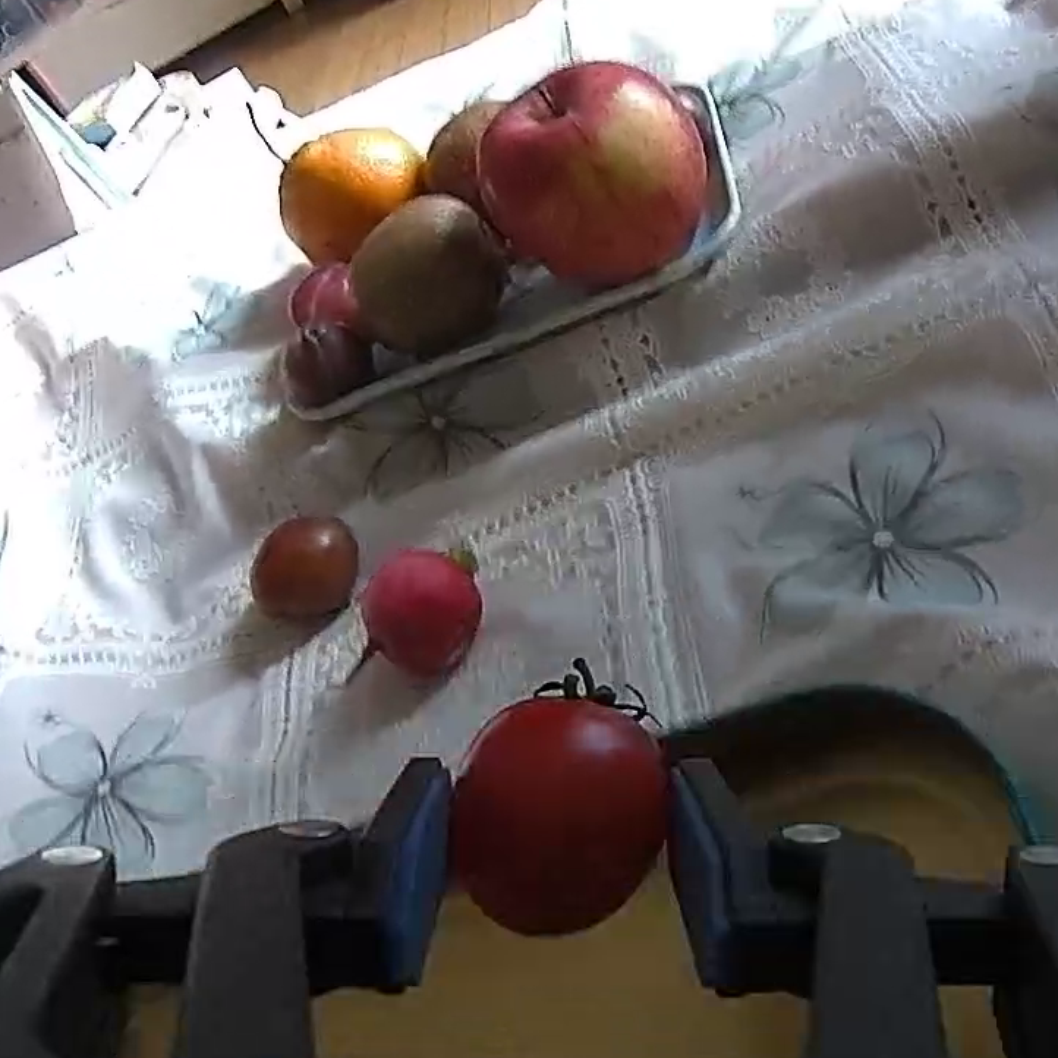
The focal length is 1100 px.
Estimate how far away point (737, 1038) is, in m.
0.205
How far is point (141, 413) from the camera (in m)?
0.472
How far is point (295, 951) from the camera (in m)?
0.073
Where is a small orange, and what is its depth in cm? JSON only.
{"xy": [348, 180], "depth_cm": 44.0}
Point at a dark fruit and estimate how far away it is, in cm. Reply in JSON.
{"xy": [306, 564], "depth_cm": 36.7}
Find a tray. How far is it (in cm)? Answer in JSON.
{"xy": [542, 306], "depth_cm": 39.6}
